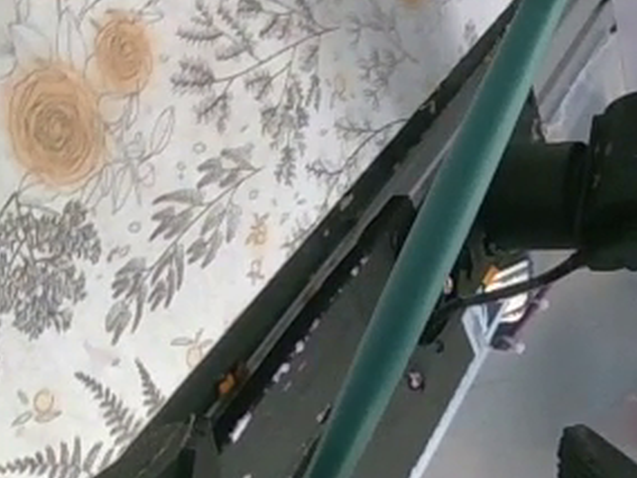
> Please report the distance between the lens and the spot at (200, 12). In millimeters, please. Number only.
390
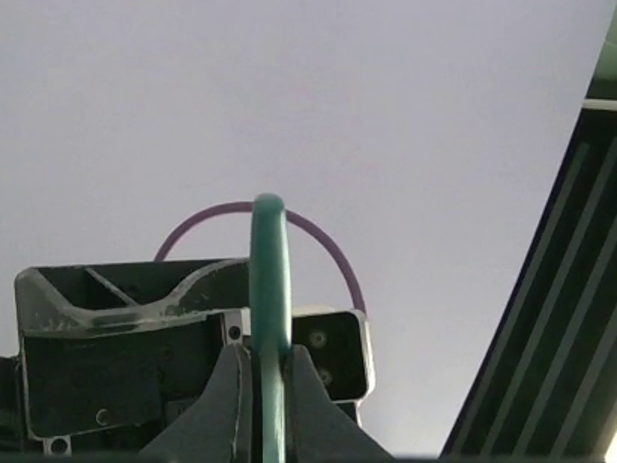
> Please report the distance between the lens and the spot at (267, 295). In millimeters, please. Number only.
126
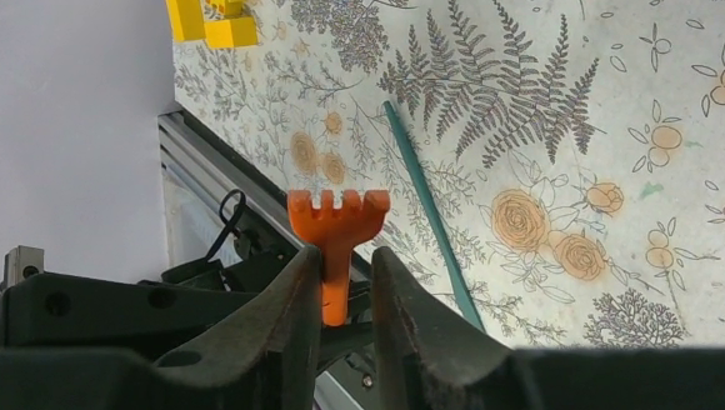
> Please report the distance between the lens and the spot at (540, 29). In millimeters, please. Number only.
282
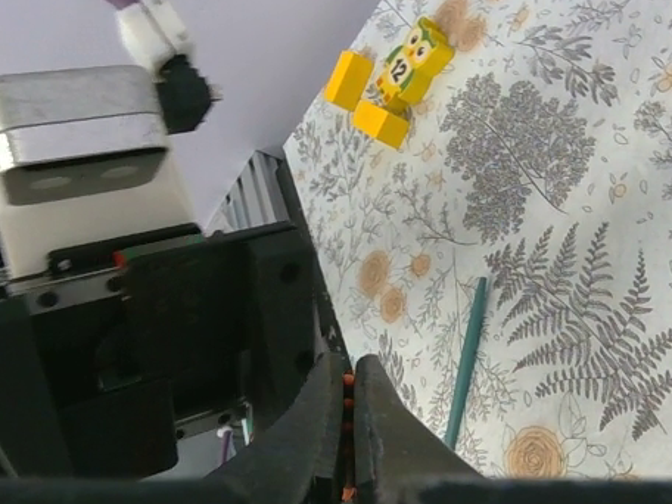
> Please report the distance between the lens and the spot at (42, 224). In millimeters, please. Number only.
188
